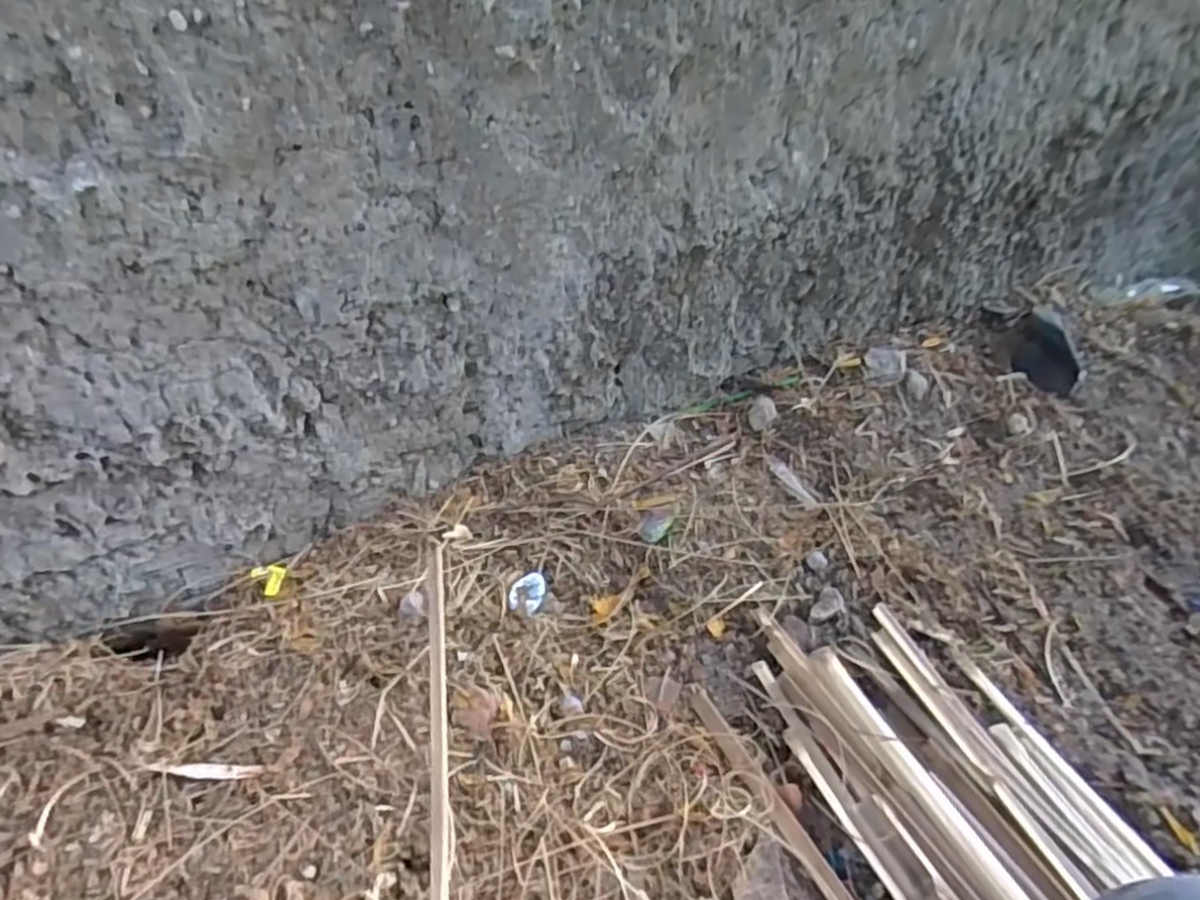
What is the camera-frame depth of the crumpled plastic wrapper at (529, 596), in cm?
99.6
